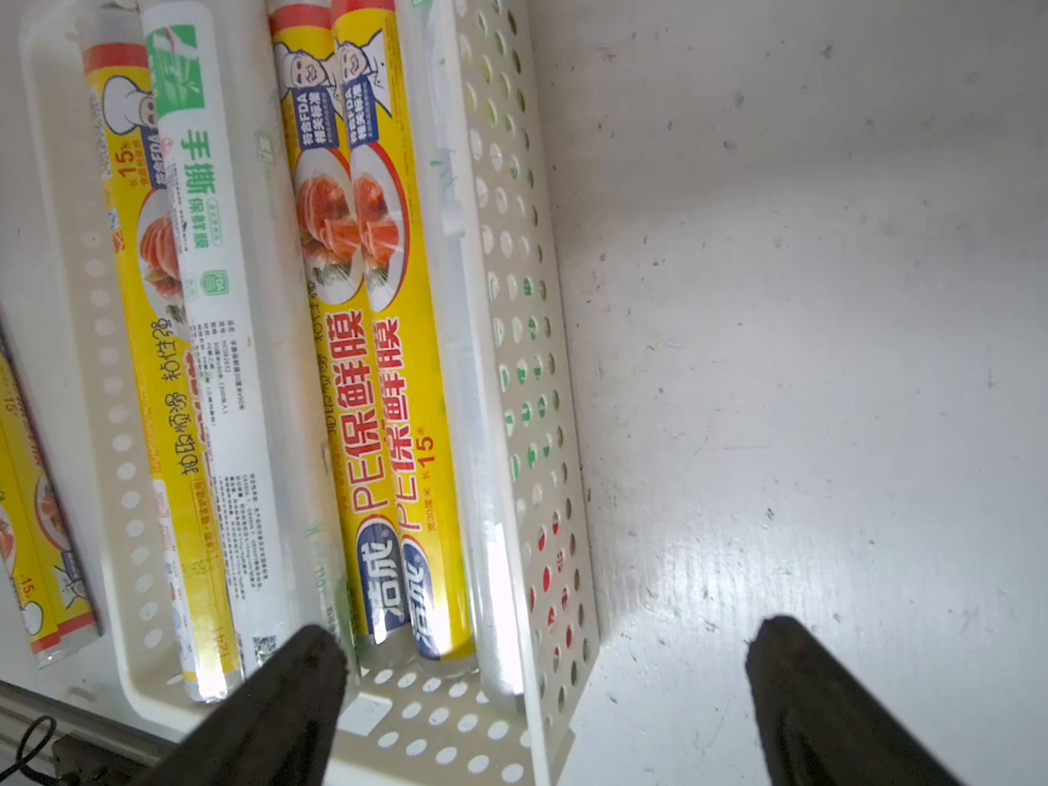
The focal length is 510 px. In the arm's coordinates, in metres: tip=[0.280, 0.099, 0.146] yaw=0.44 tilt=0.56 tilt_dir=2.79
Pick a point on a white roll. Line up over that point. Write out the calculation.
White roll: pixel (202, 14)
Where the gripper would land: (660, 470)
Gap right in the picture ≈ -0.175 m
Gap up in the picture ≈ 0.174 m
Picture right, in the arm's axes = (cos(yaw), sin(yaw)) = (cos(0.44), sin(0.44)) = (0.905, 0.426)
Picture up, in the arm's axes = (-sin(yaw), cos(yaw)) = (-0.426, 0.905)
Move = gap right × picture right + gap up × picture up = -0.175 × (0.905, 0.426) + 0.174 × (-0.426, 0.905) = (-0.232, 0.083) m
Target = tip + move = (0.280, 0.099) + (-0.232, 0.083) = (0.048, 0.182) m
Length of the move = √((-0.232)² + 0.083²) = 0.246 m
Lined up before the move (within 0.02 m)? 0.246 ≥ 0.02, so no
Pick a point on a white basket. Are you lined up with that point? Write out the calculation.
White basket: pixel (441, 759)
Where the gripper would land: (660, 470)
Gap right in the picture ≈ -0.071 m
Gap up in the picture ≈ -0.101 m
Picture right, in the arm's axes = (cos(yaw), sin(yaw)) = (cos(0.44), sin(0.44)) = (0.905, 0.426)
Picture up, in the arm's axes = (-sin(yaw), cos(yaw)) = (-0.426, 0.905)
Move = gap right × picture right + gap up × picture up = -0.071 × (0.905, 0.426) + (-0.101) × (-0.426, 0.905) = (-0.021, -0.122) m
Target = tip + move = (0.280, 0.099) + (-0.021, -0.122) = (0.259, -0.023) m
Length of the move = √((-0.021)² + (-0.122)²) = 0.124 m
Lined up (within 0.02 m)? 0.124 ≥ 0.02, so no
